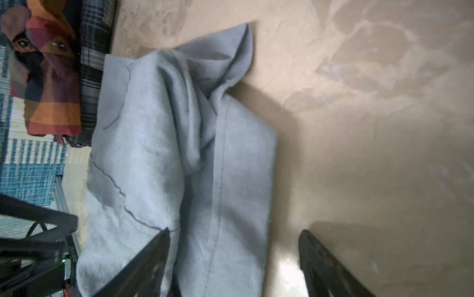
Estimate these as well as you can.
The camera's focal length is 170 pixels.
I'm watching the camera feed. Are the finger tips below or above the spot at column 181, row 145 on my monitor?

below

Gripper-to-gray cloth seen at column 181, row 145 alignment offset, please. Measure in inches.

1.4 inches to the left, 1.4 inches up

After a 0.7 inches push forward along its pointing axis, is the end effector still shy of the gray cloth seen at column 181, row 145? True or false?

true

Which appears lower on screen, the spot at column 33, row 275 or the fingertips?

the spot at column 33, row 275

